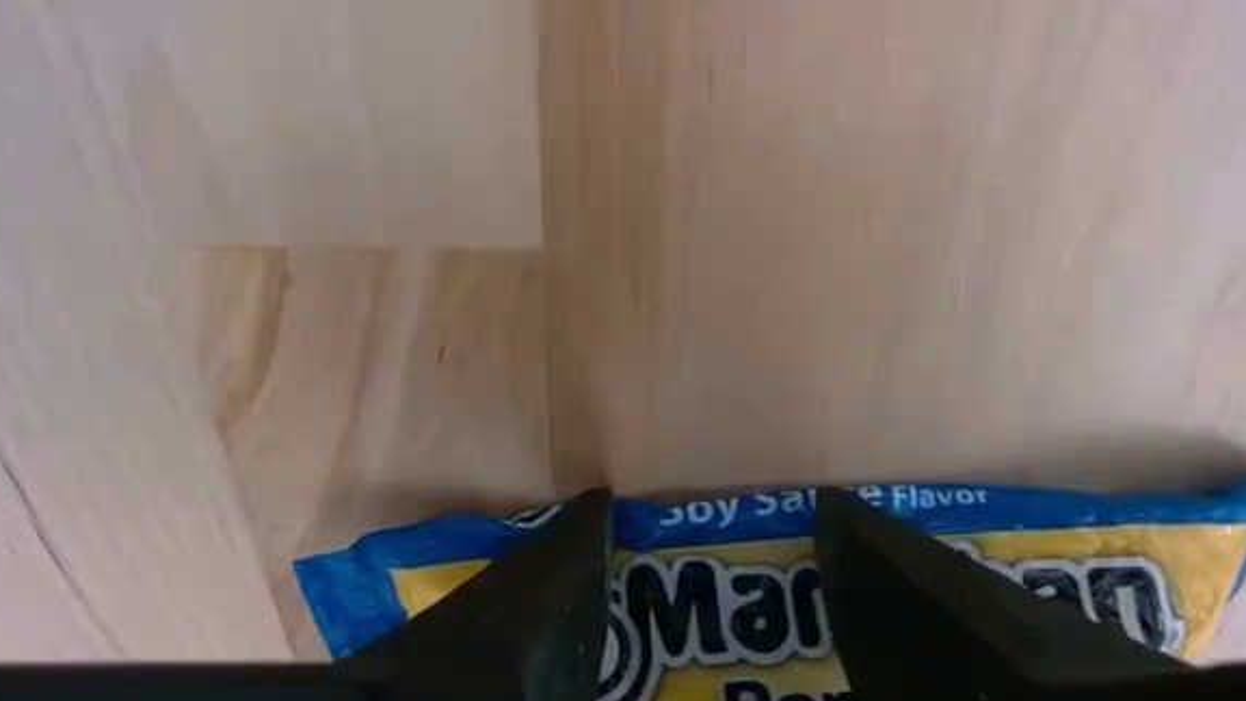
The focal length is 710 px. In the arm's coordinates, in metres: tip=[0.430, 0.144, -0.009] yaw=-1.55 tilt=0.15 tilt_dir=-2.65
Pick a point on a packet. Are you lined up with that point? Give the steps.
Packet: pixel (1067, 546)
Going straight down, the gripper lands at: (726, 512)
Error right in the picture: about 0.046 m
Error up in the picture: about 0.003 m
Picture right, in the arm's axes = (cos(yaw), sin(yaw)) = (cos(-1.55), sin(-1.55)) = (0.021, -1.000)
Picture up, in the arm's axes = (-sin(yaw), cos(yaw)) = (1.000, 0.021)
Move = error right * picture right + error up * picture up = 0.046 * (0.021, -1.000) + 0.003 * (1.000, 0.021) = (0.004, -0.046) m
New position = tip + move = (0.430, 0.144) + (0.004, -0.046) = (0.434, 0.098) m
Distance to move = sqrt(0.004^2 + (-0.046)^2) = 0.046 m
Lined up (within 0.02 m)? 0.046 >= 0.02, so no
